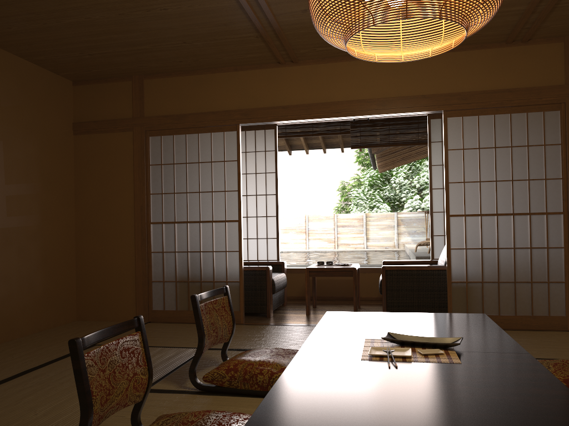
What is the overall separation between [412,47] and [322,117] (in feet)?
7.24

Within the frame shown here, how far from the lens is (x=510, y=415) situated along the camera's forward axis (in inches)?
56.2

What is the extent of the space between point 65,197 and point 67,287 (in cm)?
91

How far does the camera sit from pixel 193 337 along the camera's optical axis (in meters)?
4.21

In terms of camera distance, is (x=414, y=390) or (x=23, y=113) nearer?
(x=414, y=390)

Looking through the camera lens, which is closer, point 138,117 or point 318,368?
point 318,368

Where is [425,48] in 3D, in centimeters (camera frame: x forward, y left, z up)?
(237, -68, 84)

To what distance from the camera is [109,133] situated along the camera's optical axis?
5060 mm

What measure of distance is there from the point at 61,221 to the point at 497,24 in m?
4.34

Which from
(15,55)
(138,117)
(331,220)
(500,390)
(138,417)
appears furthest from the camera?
(331,220)

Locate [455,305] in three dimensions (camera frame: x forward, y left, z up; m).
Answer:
(6.93, -2.40, -1.16)

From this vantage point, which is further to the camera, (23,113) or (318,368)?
(23,113)

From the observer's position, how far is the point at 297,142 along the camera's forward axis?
7900 millimetres

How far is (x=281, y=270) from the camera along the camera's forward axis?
5804mm

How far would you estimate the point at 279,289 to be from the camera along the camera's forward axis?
536cm

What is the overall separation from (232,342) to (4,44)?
3115 mm

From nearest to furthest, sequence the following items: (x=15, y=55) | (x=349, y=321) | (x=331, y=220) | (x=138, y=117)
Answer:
(x=349, y=321), (x=15, y=55), (x=138, y=117), (x=331, y=220)

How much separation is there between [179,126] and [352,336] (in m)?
3.16

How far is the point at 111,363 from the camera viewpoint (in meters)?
1.93

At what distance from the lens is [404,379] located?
179 cm

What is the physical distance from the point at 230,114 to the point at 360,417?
3787 mm

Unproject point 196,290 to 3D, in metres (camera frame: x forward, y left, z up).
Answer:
(7.87, 1.40, -1.09)

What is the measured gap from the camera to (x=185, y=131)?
16.1 feet
